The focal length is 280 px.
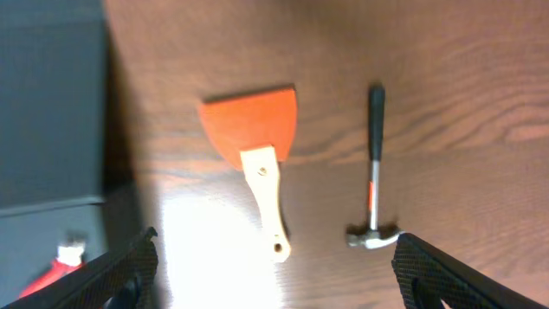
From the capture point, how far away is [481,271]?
35.9cm

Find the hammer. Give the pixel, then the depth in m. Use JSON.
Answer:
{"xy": [374, 172], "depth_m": 0.316}

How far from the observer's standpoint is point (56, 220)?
0.289 meters

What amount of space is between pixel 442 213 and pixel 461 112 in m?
0.123

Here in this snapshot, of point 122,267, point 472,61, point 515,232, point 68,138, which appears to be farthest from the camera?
point 515,232

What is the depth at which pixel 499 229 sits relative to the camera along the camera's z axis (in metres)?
0.353

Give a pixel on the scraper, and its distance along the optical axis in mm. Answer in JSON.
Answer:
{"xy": [257, 147], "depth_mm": 295}

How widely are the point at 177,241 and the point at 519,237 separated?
425 millimetres

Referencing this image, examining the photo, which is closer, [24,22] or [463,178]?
[24,22]

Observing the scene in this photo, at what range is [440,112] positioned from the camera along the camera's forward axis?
323 millimetres

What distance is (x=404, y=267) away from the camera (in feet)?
0.291

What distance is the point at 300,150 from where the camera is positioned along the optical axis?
0.311 metres

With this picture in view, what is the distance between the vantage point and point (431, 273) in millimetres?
74

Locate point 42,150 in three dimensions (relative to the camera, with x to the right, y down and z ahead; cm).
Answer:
(-18.8, -0.4, 22.5)

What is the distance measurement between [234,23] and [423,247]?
274mm

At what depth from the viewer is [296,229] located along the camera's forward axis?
12.72 inches

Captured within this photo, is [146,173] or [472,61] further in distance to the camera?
[472,61]

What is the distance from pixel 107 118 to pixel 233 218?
0.168 m

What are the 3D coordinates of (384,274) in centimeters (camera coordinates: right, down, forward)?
(13.4, 14.8, 34.4)
